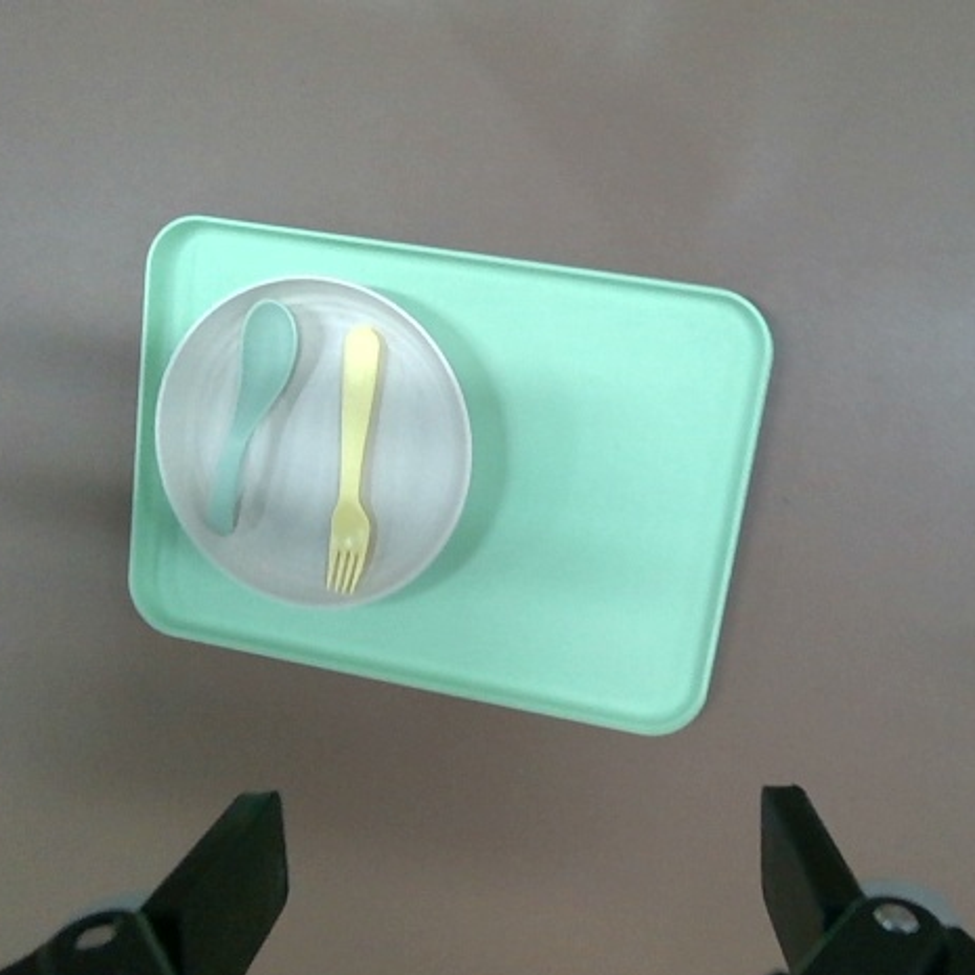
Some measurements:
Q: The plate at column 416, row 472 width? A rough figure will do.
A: 19cm
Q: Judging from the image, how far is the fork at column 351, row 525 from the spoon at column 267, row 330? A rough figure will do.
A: 13cm
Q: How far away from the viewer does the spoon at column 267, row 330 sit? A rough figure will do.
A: 48cm
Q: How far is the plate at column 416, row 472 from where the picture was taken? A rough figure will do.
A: 49cm
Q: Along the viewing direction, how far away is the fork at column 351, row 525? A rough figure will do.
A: 50cm
